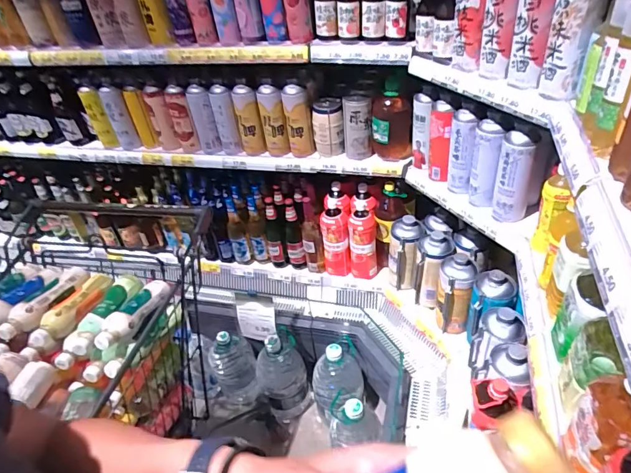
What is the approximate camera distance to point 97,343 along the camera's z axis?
32.73 inches

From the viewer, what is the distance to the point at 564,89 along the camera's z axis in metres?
0.774

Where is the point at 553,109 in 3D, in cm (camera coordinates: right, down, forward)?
(44.4, -23.7, 76.6)

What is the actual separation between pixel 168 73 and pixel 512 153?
3.560 feet

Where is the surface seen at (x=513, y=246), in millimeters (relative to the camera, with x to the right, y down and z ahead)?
(483, 24, 1007)

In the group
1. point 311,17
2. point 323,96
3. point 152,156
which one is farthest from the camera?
point 152,156

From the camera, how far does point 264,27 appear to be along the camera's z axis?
1180 mm

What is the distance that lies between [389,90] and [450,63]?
0.733ft

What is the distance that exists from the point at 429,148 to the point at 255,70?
22.09 inches

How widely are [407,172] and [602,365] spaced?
0.839m

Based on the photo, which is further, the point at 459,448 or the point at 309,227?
the point at 309,227

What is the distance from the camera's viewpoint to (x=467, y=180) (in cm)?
110.2

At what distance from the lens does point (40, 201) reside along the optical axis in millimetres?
1850

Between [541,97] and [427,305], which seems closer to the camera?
[541,97]

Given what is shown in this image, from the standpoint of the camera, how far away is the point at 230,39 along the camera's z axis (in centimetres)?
125.0

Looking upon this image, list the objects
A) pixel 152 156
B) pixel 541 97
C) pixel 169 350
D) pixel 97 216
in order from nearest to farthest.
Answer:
pixel 541 97, pixel 169 350, pixel 152 156, pixel 97 216

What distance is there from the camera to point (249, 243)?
1609 millimetres

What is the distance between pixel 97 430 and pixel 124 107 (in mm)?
1396

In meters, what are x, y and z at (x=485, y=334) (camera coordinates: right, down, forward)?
(0.424, 0.243, 1.030)

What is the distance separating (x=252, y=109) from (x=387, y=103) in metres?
0.446

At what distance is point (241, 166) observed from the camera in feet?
4.905

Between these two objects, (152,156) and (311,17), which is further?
(152,156)

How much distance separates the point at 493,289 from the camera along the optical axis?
110.7cm
